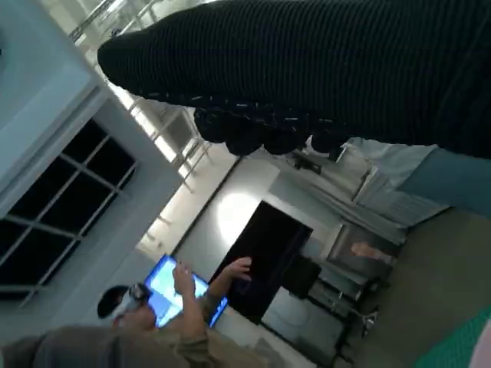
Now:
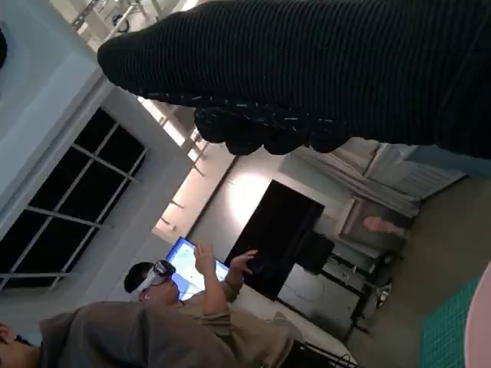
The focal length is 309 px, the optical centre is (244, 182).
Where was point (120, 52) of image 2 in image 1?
on the gripper
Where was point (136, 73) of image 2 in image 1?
on the gripper
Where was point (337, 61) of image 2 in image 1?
on the gripper
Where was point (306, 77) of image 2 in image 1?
on the gripper
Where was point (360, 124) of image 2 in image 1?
on the gripper
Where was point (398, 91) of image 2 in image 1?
on the gripper
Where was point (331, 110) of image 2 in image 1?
on the gripper
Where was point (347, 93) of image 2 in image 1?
on the gripper
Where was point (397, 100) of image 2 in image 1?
on the gripper
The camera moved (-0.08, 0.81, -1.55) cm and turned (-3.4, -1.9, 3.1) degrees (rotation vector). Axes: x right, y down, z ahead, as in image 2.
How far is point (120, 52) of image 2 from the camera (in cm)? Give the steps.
Match in image 1: it moves with the camera, so can't triangulate
Depth by eye ≈ 8.2 cm
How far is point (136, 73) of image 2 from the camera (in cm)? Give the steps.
Match in image 1: it moves with the camera, so can't triangulate
Depth by eye ≈ 8.1 cm
